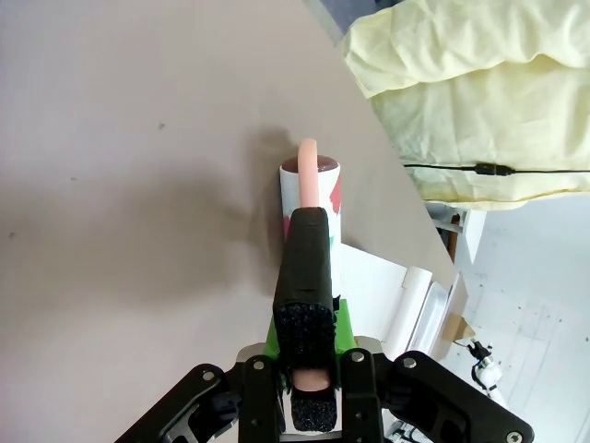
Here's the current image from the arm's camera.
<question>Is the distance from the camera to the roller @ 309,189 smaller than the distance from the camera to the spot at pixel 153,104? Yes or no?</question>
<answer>no</answer>
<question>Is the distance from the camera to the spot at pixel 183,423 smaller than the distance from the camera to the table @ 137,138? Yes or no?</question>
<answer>yes</answer>
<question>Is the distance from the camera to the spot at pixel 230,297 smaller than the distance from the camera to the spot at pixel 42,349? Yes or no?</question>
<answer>no</answer>
